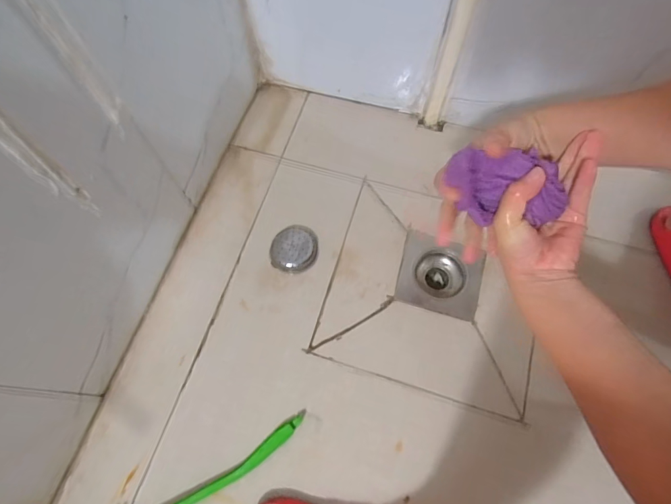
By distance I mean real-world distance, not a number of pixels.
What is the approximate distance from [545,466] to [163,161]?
64.1 cm

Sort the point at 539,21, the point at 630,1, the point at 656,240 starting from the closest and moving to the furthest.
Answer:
the point at 630,1 < the point at 539,21 < the point at 656,240

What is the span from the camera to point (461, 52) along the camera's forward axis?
2.035ft

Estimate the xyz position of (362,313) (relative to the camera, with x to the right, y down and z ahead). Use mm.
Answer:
(41, 92, 601)

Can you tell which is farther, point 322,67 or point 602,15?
point 322,67

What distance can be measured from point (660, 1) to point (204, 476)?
0.81 meters

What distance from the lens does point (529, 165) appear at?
372mm

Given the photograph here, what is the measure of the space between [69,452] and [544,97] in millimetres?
834

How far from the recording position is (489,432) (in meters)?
0.54

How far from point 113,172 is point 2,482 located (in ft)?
1.14

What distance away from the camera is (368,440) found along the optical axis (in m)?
0.54

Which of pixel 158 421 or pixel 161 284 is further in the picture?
pixel 161 284

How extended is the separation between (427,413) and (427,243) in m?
0.26

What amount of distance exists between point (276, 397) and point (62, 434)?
25.8 cm

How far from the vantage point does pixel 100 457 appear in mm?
530

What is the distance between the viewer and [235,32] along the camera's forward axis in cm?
65.4

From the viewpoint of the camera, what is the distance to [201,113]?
25.53 inches

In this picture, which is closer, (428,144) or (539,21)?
(539,21)

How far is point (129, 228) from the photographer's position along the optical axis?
51.5cm

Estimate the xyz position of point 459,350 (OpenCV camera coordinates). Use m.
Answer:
(0.179, 0.143, 0.585)

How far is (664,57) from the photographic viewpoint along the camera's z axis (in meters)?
0.52

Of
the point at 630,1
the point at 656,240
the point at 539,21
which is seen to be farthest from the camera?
the point at 656,240

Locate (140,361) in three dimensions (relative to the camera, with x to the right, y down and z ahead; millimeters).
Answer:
(-276, 154, 572)
